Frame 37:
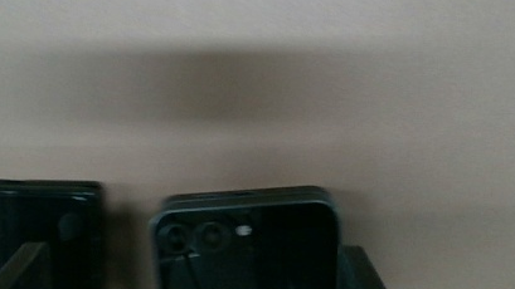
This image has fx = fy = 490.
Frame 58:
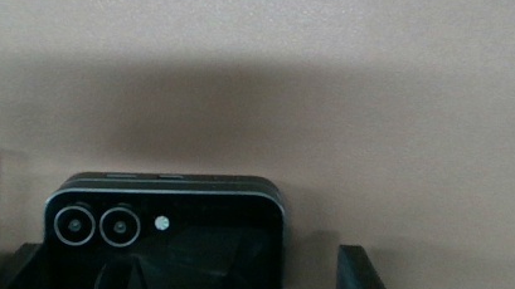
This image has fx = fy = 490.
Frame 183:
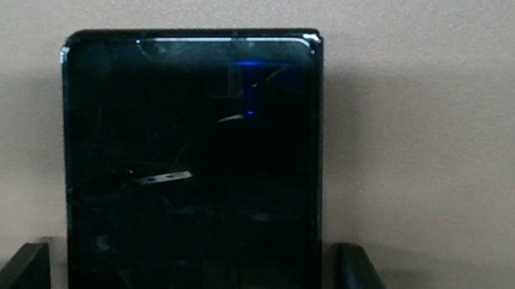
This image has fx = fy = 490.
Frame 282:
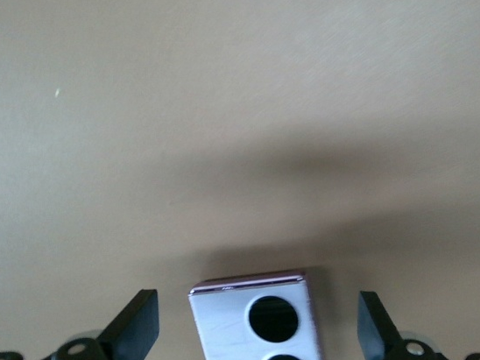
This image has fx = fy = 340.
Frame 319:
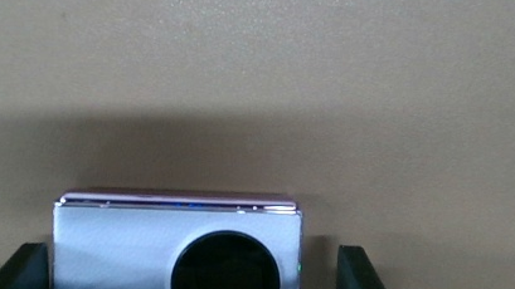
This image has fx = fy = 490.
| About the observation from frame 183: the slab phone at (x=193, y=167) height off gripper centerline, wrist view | 3.9 cm up |
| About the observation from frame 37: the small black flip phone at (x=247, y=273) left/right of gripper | right |
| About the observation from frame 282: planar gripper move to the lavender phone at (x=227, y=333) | 2.3 cm left, then 4.5 cm down |
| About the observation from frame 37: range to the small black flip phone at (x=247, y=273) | 18.2 cm |
